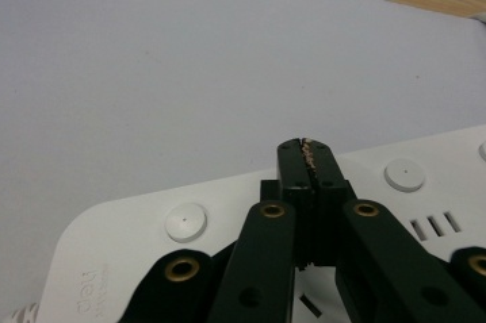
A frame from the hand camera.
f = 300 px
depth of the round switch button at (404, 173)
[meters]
0.11

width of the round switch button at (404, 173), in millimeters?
15

